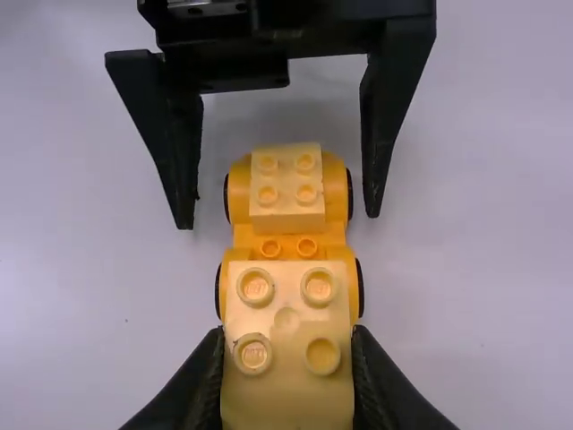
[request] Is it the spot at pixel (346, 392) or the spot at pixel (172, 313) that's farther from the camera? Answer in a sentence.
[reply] Of the spot at pixel (346, 392) and the spot at pixel (172, 313), the one sitting further away is the spot at pixel (172, 313).
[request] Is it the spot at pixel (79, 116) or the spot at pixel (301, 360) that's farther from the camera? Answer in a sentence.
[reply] Of the spot at pixel (79, 116) and the spot at pixel (301, 360), the one sitting further away is the spot at pixel (79, 116).
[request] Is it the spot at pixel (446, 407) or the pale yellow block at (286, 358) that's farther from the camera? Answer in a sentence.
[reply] Of the spot at pixel (446, 407) and the pale yellow block at (286, 358), the one sitting further away is the spot at pixel (446, 407).
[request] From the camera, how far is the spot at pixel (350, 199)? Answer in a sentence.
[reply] The scene depth at the spot at pixel (350, 199) is 0.168 meters.
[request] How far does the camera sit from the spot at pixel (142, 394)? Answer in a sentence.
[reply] The distance from the camera to the spot at pixel (142, 394) comes out to 0.150 meters.
